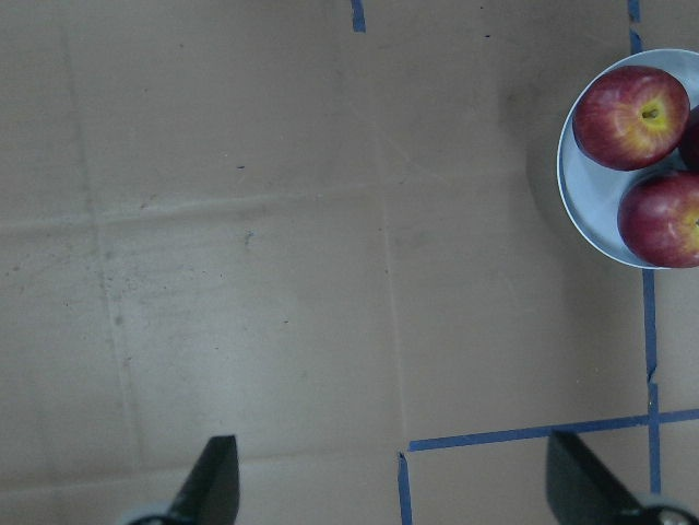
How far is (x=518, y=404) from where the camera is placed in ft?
1.530

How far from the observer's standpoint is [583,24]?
1.418 feet

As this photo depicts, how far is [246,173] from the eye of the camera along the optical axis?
17.30 inches

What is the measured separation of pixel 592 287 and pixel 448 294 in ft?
0.429

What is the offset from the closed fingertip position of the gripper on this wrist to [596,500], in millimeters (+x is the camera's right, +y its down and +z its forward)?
(45, -5, -44)

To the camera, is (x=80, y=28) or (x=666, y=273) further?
(x=666, y=273)

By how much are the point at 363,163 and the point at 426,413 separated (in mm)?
235

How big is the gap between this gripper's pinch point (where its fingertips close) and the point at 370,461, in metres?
0.334

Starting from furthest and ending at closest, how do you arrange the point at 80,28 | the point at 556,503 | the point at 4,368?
1. the point at 4,368
2. the point at 80,28
3. the point at 556,503

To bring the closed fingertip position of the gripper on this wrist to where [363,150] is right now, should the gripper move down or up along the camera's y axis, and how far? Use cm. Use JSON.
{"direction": "up", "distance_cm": 15.5}

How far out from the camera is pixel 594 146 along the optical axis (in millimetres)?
395

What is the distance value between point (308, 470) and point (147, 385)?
0.166 m

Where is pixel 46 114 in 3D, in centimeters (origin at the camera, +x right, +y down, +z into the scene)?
(-26.5, -12.4, 43.0)

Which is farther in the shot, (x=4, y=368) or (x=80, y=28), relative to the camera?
(x=4, y=368)

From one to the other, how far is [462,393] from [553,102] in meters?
0.271

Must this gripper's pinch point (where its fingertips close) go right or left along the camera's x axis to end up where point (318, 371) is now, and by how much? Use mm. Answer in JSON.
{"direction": "left", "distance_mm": 45}

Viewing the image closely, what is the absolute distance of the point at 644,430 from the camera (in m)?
0.472

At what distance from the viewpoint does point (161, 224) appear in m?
0.442

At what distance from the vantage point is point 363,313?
0.454 m

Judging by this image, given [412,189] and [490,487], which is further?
[490,487]

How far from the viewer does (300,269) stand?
44.9 cm

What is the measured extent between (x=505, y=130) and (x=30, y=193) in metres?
0.416

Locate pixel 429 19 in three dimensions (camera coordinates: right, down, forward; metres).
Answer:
(0.063, -0.204, 0.430)

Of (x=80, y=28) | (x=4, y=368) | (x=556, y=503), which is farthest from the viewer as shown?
(x=4, y=368)

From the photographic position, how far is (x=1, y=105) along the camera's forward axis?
428 mm

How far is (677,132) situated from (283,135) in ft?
1.016

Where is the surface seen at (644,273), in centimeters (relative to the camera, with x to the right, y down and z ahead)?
(26.1, 1.3, 45.5)
